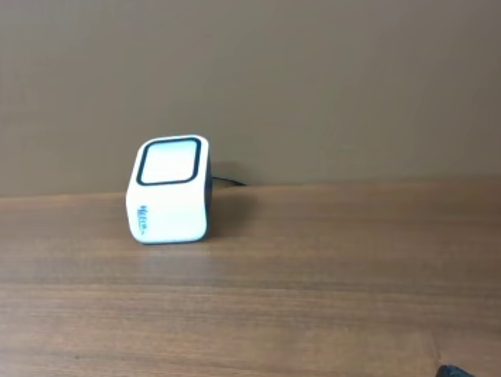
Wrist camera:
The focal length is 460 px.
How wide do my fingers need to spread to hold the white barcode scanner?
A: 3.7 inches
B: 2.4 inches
A
